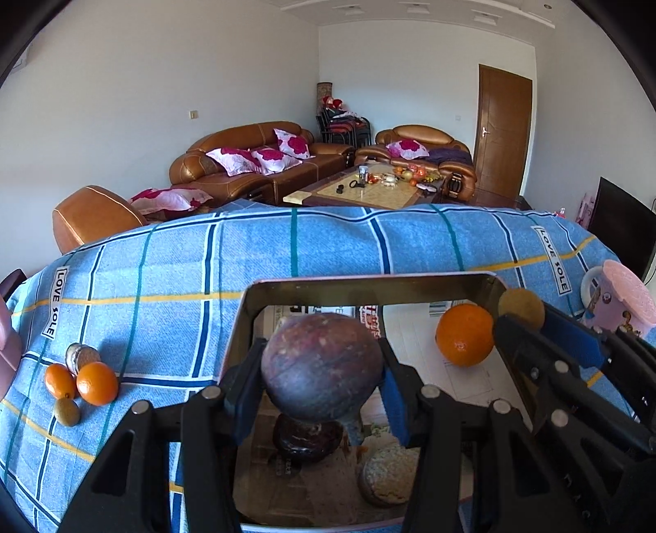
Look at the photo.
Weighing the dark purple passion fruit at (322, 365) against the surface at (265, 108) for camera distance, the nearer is the dark purple passion fruit at (322, 365).
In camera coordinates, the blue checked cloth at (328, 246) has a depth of 217 millimetres.
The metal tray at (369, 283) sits 179 millimetres from the camera.
